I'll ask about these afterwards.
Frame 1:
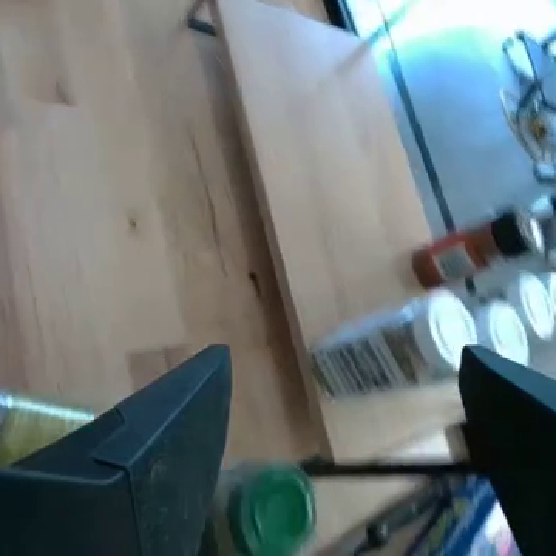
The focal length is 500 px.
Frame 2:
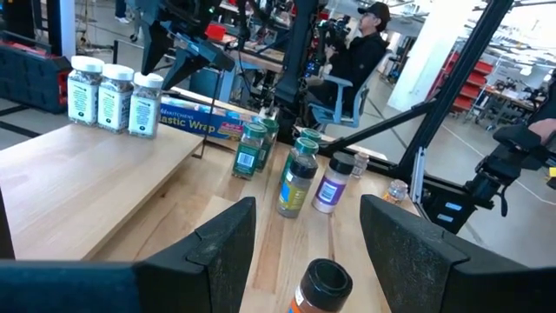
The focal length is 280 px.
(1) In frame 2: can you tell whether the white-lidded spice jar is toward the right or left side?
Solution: left
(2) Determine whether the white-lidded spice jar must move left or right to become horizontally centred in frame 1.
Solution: left
